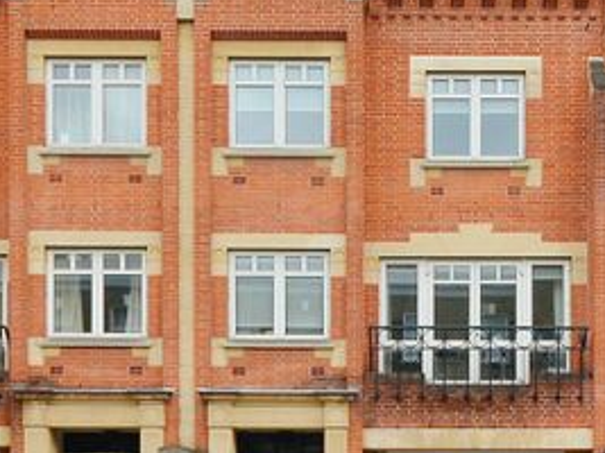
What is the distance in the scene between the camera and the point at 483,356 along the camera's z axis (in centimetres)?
2676

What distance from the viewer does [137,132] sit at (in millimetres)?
27024

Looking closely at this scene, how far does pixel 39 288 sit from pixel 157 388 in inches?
88.7

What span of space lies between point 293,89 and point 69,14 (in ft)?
11.3

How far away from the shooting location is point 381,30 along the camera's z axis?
89.4 feet

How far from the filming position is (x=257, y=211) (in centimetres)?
2678

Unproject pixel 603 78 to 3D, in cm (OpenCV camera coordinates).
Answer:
(442, -218, 2658)

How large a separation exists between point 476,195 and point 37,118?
6.57m

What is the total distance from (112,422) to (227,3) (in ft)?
20.7

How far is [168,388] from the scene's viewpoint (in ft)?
86.6

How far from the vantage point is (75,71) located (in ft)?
88.5

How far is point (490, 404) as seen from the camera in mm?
26385

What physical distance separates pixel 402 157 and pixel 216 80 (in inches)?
118

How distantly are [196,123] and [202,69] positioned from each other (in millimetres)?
799

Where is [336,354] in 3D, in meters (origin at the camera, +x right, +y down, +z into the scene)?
(0.49, 1.86, 26.47)

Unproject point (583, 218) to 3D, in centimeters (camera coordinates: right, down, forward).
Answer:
(418, -12, 2701)

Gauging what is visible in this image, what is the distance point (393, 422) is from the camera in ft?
86.7

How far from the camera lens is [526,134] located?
27.2m
